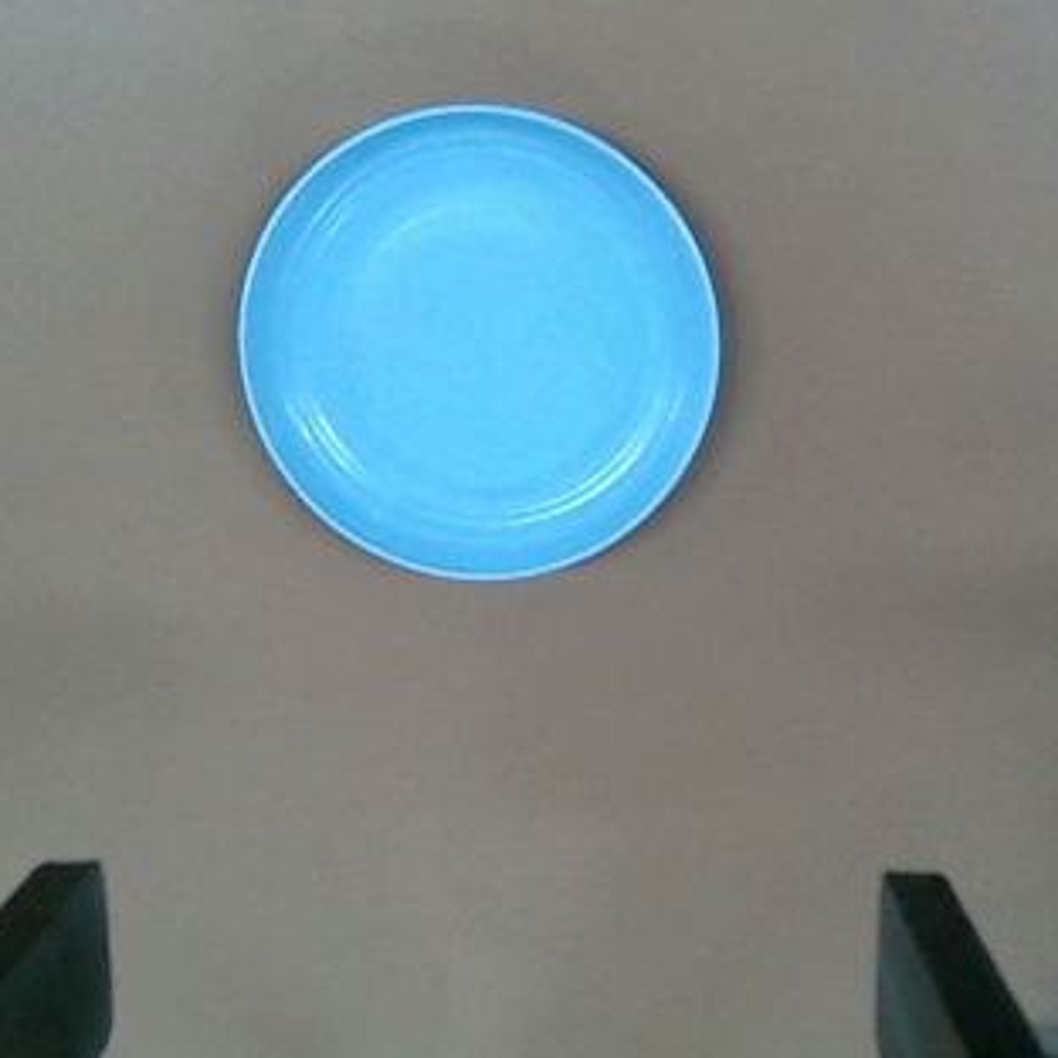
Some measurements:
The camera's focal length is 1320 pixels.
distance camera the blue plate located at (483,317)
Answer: 560 mm
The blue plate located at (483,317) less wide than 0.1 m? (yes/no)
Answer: no
